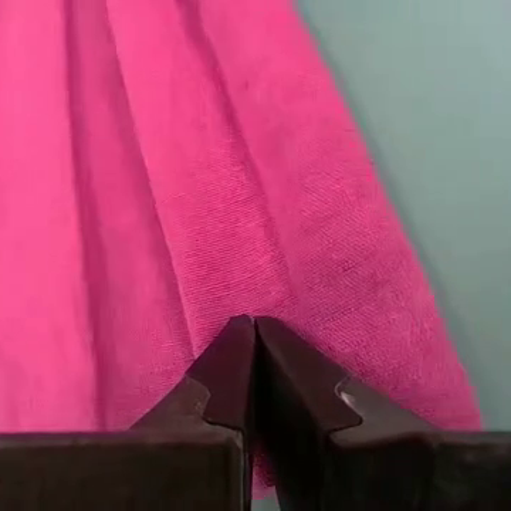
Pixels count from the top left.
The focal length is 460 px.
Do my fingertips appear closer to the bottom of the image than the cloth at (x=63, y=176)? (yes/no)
Yes.
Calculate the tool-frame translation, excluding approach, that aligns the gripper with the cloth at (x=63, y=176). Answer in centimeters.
It's 6.0 cm to the left and 2.9 cm up in the gripper's frame.
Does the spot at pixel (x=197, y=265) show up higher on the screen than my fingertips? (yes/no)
Yes.
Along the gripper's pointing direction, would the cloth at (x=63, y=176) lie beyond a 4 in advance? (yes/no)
No.
